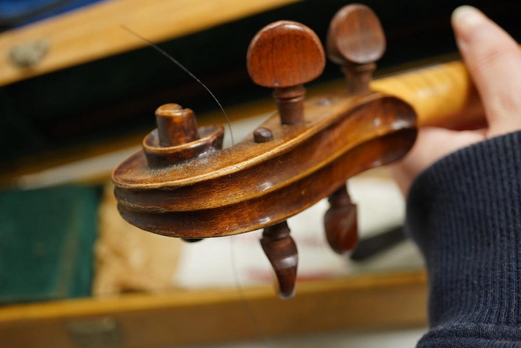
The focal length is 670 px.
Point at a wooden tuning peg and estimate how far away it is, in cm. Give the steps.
Location: (286, 65)
Endpoints: (281, 21), (292, 123)
Apparent span = sqrt((292 - 281)^2 + (123 - 21)^2) = 103 px
Actual span: about 3.0 cm
Depth = focal length * actual span / apparent span = 670 * 3.0 / 103 = 19.5 cm
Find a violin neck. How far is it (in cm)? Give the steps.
Location: (437, 95)
Endpoints: (374, 80), (481, 109)
Apparent span = sqrt((481 - 374)^2 + (109 - 80)^2) = 111 px
Actual span: about 4.3 cm
Depth = focal length * actual span / apparent span = 670 * 4.3 / 111 = 26.0 cm
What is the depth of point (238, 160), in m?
0.184
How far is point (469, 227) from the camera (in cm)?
22.4
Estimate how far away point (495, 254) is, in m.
0.212
